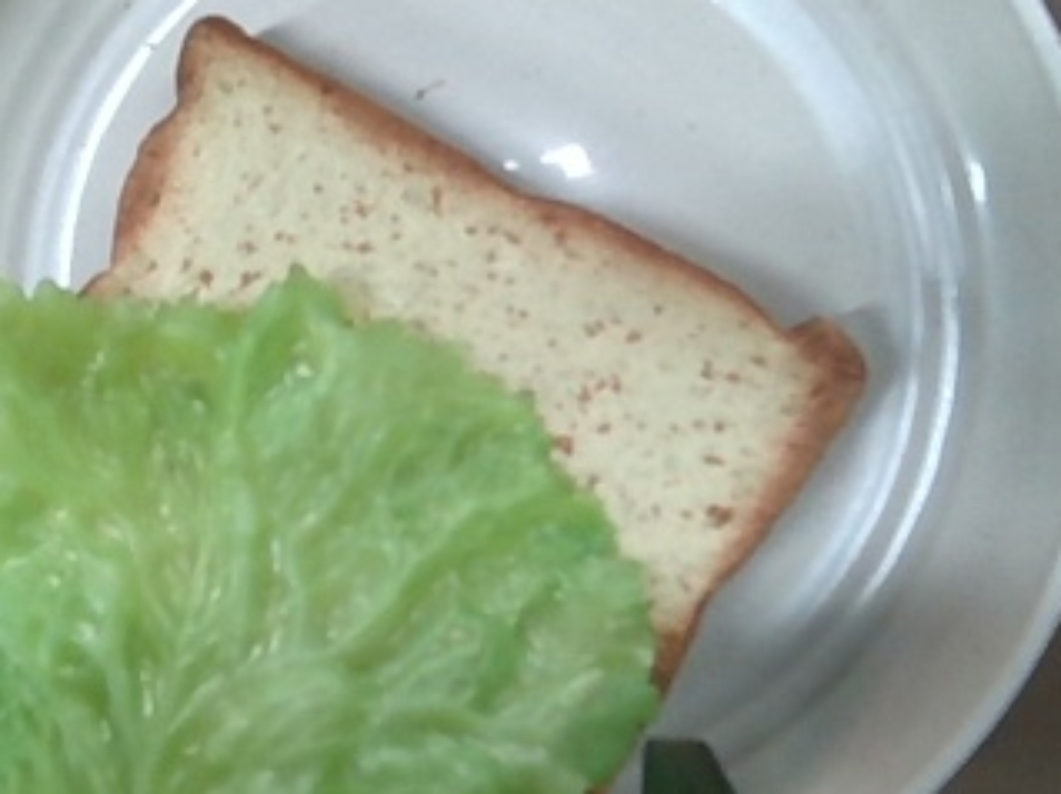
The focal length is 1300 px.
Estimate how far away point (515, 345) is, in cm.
19.2
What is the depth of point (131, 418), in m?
0.18
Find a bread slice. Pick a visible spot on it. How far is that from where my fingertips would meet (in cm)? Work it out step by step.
Where the fingertips would meet: at (277, 768), depth ≈ 16.4 cm
Bread slice: at (572, 328), depth ≈ 19.0 cm
Forward = object depth − fingertip depth = 19.0 − 16.4 = 2.6 cm
Right of the fingertips ≈ 4.2 cm
Down from the fingertips ≈ -5.5 cm
Straight-line distance = √(forward² + right² + down²) = √(2.6² + 4.2² + (-5.5)²) = 7.4 cm
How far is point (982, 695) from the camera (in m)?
0.18
